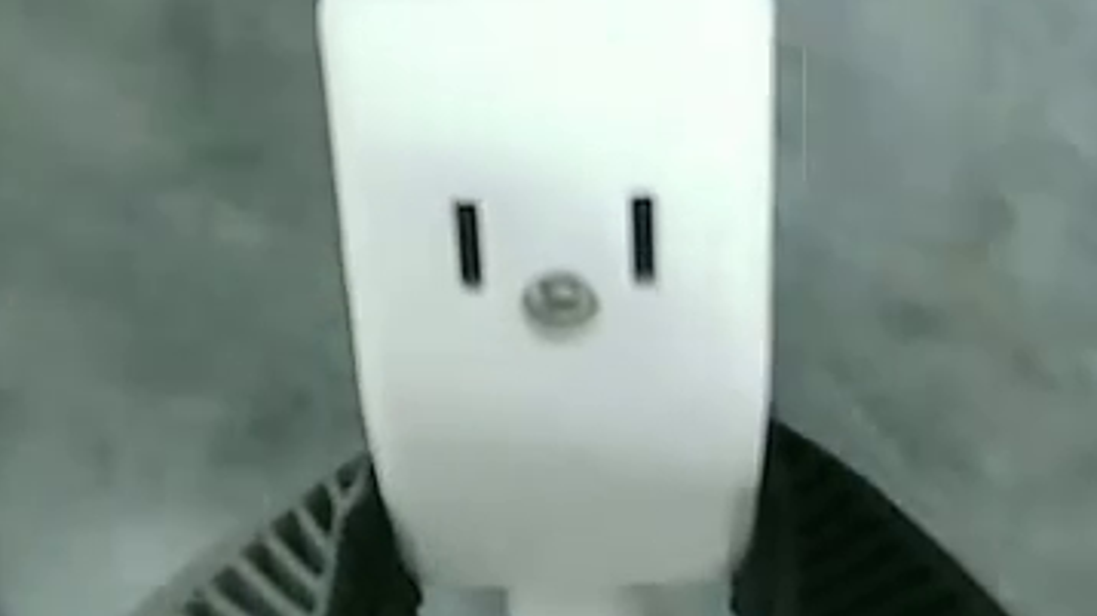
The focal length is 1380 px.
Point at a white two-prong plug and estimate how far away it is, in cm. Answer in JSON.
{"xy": [550, 87], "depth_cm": 9.1}
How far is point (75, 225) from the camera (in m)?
0.116
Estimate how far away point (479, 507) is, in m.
0.105
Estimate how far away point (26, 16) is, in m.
0.110
